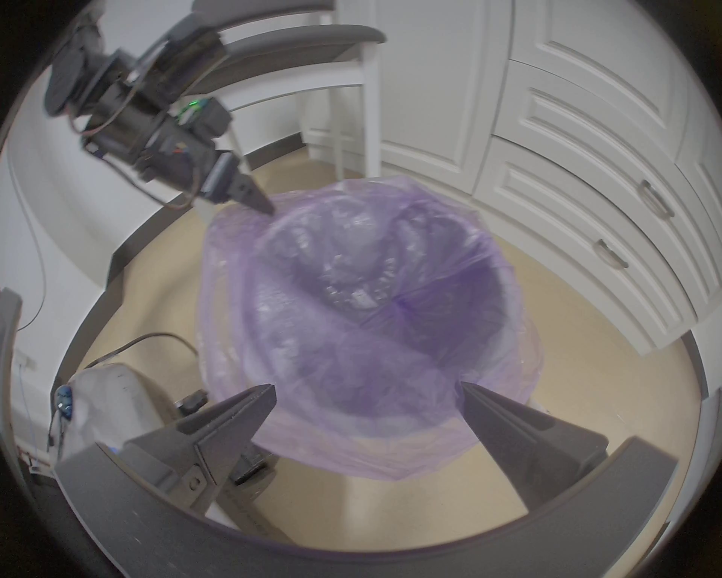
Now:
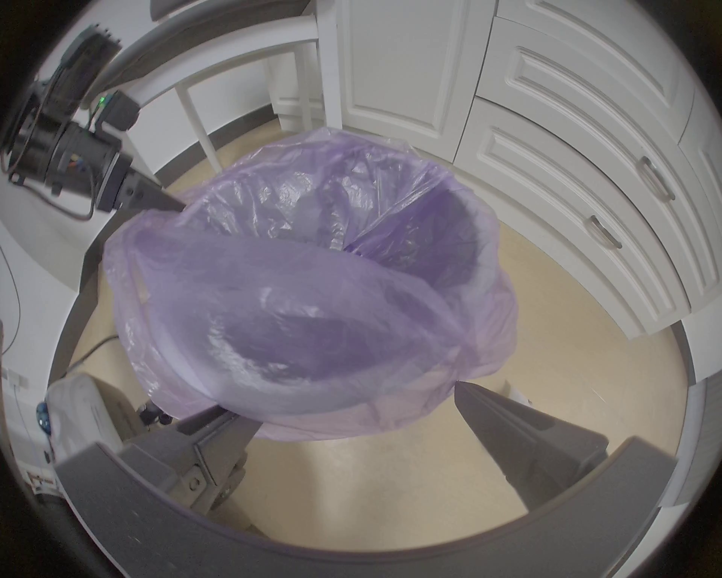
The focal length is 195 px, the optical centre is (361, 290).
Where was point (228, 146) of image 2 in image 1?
[262, 169]
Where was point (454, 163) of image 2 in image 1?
[473, 195]
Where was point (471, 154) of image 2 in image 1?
[488, 187]
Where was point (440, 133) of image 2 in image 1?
[460, 168]
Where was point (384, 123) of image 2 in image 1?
[409, 158]
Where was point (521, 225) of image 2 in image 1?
[534, 251]
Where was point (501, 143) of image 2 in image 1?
[516, 177]
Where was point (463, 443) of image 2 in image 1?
[486, 453]
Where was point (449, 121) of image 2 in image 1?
[469, 157]
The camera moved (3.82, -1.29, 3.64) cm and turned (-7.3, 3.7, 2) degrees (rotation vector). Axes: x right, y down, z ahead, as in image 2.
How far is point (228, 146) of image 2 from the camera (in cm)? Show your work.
Same point in image 1: (262, 169)
Lens distortion: too large to triangulate
Depth by eye ≈ 67.5 cm
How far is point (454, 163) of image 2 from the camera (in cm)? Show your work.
Same point in image 1: (473, 195)
Lens distortion: too large to triangulate
Depth by eye ≈ 40.8 cm
